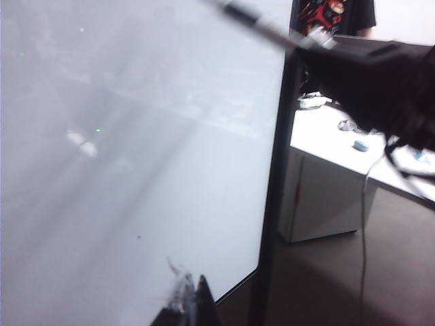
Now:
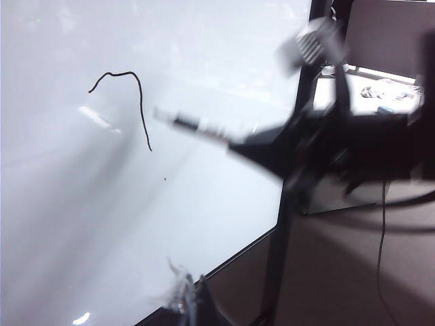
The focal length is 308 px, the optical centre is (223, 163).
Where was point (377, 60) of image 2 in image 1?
hidden
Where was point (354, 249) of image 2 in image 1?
[337, 278]
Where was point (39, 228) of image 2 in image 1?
[6, 302]
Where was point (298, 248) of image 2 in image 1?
[282, 279]
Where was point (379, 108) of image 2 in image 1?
[356, 142]
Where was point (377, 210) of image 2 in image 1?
[358, 237]
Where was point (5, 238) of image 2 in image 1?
out of view
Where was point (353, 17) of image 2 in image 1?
hidden
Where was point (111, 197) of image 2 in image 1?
[83, 262]
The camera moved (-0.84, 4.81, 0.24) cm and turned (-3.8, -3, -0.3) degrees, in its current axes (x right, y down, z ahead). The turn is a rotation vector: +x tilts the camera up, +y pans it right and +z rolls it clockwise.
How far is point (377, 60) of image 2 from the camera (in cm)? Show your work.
In image 1: hidden, so can't triangulate
Depth by eye ≈ 161.5 cm
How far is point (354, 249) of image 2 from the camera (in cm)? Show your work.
In image 1: (337, 278)
Lens distortion: small
Corrected for the turn = (337, 278) rotated by (3.8, 3, 0.3) degrees = (352, 258)
Shift in y = 258 − 249 = 9 px, too small to triangulate
Depth by eye ≈ 160.8 cm
